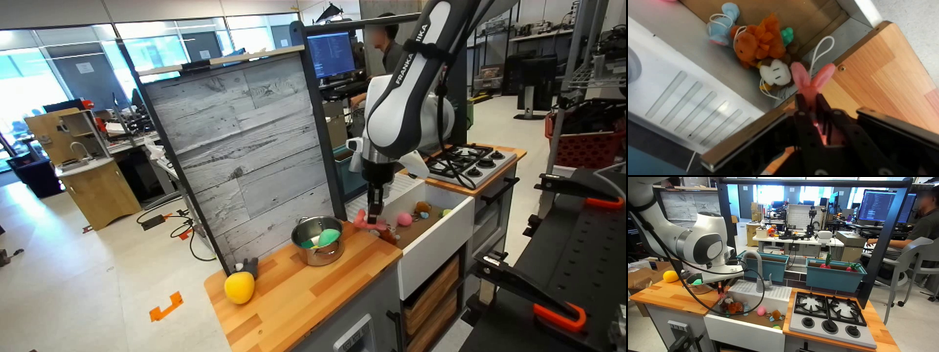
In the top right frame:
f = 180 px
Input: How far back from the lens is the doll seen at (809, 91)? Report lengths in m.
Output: I'd estimate 0.161 m.
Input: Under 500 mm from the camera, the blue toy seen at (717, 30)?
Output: Yep.
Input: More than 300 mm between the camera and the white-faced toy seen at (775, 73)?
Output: Nope.
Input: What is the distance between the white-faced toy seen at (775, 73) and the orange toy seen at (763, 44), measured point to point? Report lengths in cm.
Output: It's about 3.6 cm.
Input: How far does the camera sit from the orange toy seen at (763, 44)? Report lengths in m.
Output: 0.203 m from the camera.
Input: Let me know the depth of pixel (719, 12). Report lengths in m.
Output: 0.228 m.
